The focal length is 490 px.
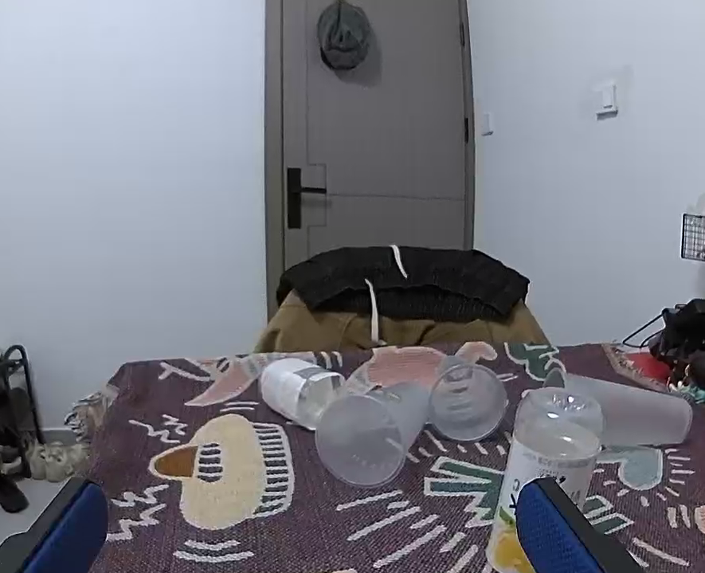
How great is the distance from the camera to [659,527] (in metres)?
0.326

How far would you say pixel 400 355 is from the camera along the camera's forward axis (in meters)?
0.710

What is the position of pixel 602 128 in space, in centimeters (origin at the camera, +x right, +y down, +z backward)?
(74.9, -48.2, -127.8)

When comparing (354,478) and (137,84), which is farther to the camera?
(137,84)

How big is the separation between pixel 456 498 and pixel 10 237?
191.8 cm

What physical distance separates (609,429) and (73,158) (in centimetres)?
190.0

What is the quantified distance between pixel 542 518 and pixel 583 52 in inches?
63.05

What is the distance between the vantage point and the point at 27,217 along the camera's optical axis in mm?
1611

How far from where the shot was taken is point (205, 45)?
170.5 cm

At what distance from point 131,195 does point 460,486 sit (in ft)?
5.569

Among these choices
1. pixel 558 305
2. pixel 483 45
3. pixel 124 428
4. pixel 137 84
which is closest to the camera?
pixel 124 428

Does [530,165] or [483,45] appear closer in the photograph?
[530,165]

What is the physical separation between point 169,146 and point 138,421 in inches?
58.50

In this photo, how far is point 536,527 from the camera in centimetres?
9.7

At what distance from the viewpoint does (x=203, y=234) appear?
1826 millimetres

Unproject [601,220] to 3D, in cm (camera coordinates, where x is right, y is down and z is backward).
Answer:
(74.3, -21.0, -132.2)

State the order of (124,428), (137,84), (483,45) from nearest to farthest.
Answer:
(124,428)
(137,84)
(483,45)

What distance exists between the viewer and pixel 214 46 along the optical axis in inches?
67.50

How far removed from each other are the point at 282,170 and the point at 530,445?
1.712 m

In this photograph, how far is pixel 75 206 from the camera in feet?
5.459

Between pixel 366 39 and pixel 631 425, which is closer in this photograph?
pixel 631 425

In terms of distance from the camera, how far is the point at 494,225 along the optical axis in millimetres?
1931
